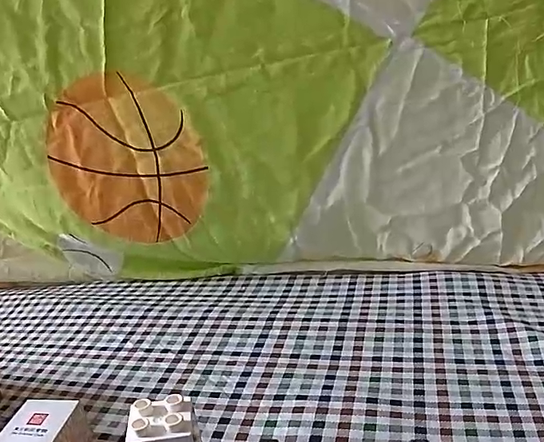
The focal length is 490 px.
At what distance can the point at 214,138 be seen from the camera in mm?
405

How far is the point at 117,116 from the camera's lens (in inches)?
16.06

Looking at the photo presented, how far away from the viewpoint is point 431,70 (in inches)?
14.62

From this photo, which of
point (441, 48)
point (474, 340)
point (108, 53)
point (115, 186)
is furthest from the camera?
point (115, 186)

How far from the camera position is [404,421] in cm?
23.8

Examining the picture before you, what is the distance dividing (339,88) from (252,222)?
0.13 meters

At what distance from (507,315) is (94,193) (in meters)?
0.36

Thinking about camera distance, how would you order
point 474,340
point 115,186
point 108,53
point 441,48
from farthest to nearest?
1. point 115,186
2. point 108,53
3. point 441,48
4. point 474,340

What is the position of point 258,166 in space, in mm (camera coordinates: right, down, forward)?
(-12, -45, 408)

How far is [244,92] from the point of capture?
0.39 metres

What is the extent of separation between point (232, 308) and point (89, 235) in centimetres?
16.2

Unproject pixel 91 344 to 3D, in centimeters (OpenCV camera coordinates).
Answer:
(-14.6, 9.2, 36.4)

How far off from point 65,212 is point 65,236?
1.21 inches

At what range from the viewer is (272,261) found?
0.44 metres

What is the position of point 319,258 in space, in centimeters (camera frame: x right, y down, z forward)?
(4.2, 3.3, 43.2)

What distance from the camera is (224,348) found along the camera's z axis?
337mm

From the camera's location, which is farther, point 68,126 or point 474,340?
point 68,126

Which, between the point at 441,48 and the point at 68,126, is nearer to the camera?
the point at 441,48

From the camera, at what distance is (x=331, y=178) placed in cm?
40.5

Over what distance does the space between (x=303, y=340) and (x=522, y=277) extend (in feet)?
0.69

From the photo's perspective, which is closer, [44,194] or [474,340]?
[474,340]

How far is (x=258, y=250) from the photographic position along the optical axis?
433 mm

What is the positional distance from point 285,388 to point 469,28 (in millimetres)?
311
